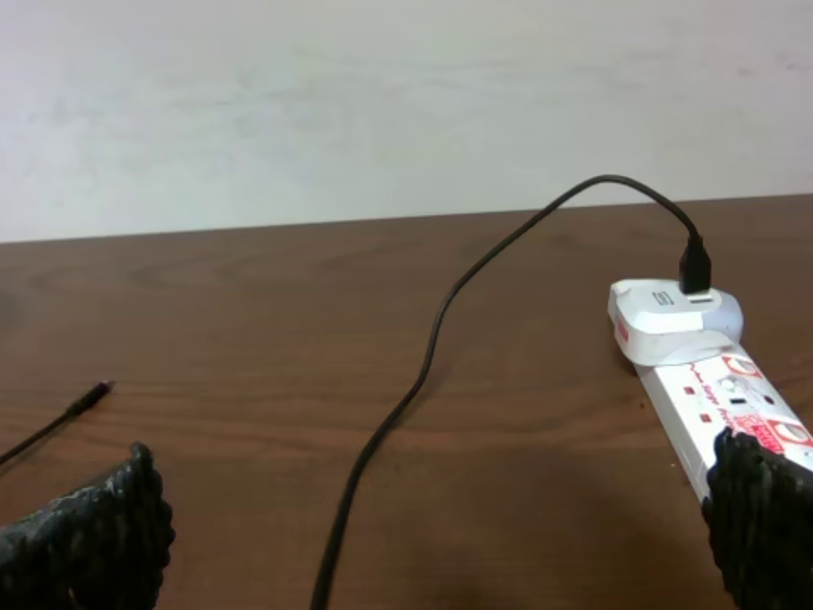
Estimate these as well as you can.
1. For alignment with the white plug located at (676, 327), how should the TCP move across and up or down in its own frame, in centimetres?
14cm to the right / 7cm down.
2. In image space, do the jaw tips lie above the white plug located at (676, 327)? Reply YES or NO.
NO.
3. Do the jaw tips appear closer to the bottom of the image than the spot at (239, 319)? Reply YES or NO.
YES.
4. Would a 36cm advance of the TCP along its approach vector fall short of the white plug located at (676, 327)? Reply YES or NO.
NO.
